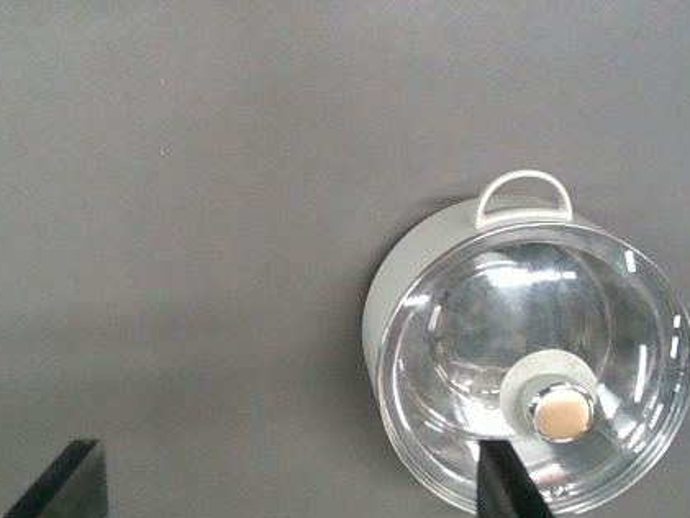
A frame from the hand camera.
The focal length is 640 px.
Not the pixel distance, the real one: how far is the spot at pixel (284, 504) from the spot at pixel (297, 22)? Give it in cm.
46.2 cm.
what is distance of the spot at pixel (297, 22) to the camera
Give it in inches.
21.2 in.
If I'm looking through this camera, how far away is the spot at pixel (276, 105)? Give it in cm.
55.3 cm.
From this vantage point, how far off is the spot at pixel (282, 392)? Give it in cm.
61.4 cm.
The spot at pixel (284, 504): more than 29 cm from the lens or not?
Yes.
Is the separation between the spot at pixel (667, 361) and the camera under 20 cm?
No.
